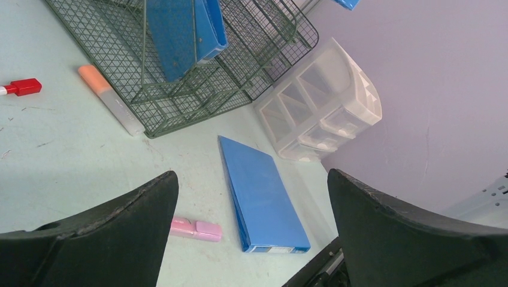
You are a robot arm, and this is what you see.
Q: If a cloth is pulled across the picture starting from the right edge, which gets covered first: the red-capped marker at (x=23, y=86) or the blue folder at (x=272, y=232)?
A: The blue folder
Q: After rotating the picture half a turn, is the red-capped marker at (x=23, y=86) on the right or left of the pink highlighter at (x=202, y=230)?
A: Right
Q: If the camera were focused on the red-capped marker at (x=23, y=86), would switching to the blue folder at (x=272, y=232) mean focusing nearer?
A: No
